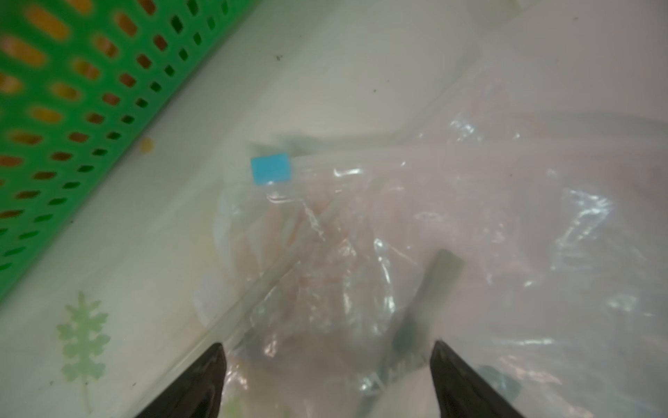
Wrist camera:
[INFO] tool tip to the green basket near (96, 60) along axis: 1.7 cm.
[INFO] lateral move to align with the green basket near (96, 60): Left by 6.8 cm.
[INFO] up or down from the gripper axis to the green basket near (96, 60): Up.
